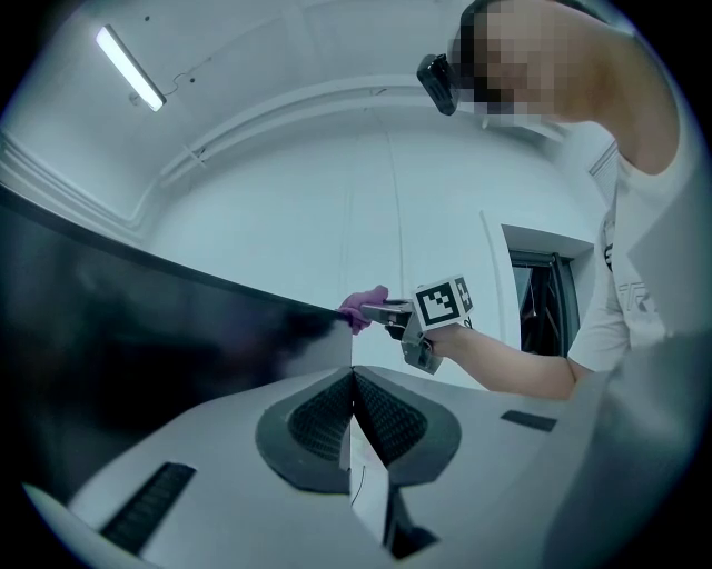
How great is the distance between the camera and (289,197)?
1135mm

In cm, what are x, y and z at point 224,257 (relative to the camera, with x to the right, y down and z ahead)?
(-101.6, -22.9, 112.2)

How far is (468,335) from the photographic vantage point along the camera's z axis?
22.0 centimetres

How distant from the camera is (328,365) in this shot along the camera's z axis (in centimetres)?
22.3

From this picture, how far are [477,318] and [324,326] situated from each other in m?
0.813

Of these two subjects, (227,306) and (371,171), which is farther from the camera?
(371,171)

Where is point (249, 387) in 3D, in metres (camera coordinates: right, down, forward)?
(-0.079, 0.078, 0.105)

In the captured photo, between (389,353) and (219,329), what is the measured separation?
2.566ft

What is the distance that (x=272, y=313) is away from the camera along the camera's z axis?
0.138 metres

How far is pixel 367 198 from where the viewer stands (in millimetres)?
1002

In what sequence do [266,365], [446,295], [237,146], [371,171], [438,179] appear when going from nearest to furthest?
1. [266,365]
2. [446,295]
3. [438,179]
4. [371,171]
5. [237,146]

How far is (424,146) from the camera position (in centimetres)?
105.9

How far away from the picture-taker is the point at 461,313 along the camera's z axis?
0.664 ft

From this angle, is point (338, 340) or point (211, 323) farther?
point (338, 340)

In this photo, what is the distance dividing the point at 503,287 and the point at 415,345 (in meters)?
0.782

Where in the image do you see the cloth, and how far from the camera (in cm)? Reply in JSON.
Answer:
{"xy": [368, 297], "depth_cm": 34.3}

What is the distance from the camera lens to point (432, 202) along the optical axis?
911 mm

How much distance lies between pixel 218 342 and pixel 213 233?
1.726 meters

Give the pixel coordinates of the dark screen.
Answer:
(135,346)
